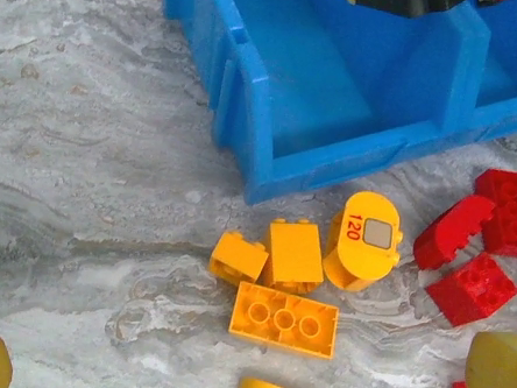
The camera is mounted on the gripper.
1. Which is the closer one to the gripper tips, the orange bricks @ [282, 316] or the red bricks @ [504, 246]?
orange bricks
